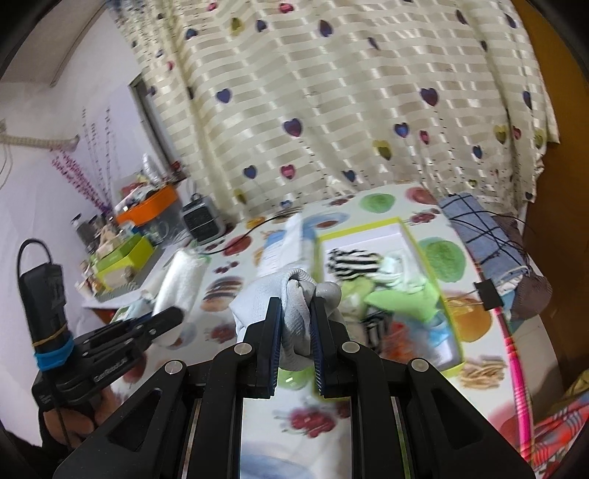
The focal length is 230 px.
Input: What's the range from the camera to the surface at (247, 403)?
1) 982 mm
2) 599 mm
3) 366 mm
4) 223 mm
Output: 4) 223 mm
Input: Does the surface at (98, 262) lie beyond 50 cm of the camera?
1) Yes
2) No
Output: 1) Yes
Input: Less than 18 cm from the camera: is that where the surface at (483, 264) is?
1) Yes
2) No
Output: 2) No
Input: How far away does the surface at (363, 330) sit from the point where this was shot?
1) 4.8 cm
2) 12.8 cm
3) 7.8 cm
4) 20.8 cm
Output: 4) 20.8 cm
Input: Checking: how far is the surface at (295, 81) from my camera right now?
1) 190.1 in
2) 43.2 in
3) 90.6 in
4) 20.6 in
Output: 4) 20.6 in
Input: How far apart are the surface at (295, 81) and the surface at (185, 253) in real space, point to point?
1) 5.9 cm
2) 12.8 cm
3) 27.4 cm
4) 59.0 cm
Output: 4) 59.0 cm
